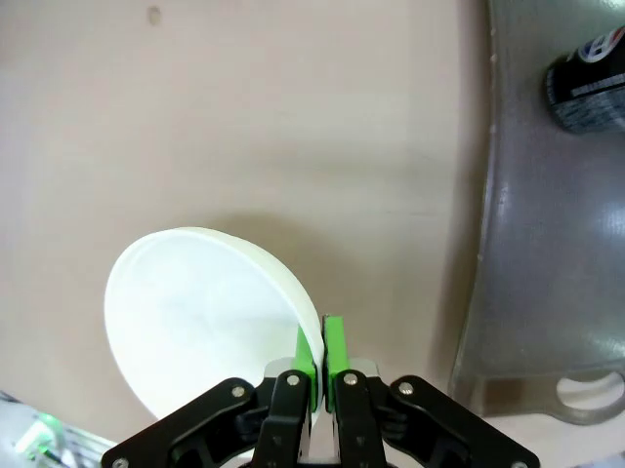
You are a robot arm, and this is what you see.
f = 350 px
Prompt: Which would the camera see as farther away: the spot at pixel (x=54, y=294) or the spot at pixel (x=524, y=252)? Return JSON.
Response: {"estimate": "spot at pixel (x=54, y=294)"}

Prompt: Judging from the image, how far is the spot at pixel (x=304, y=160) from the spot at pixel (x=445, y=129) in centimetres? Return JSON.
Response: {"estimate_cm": 8.4}

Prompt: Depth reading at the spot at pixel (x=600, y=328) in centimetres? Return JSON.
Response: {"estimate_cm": 20.5}

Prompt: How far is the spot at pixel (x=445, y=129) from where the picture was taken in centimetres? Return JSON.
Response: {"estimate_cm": 18.9}

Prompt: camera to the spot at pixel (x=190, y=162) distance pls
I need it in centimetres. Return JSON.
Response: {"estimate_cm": 20.3}

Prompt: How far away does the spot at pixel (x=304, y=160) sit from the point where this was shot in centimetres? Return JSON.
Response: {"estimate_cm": 19.9}

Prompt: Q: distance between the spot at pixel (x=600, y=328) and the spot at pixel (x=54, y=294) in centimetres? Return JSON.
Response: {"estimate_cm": 43.3}

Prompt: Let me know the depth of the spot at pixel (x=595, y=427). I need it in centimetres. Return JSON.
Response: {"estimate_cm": 22.5}

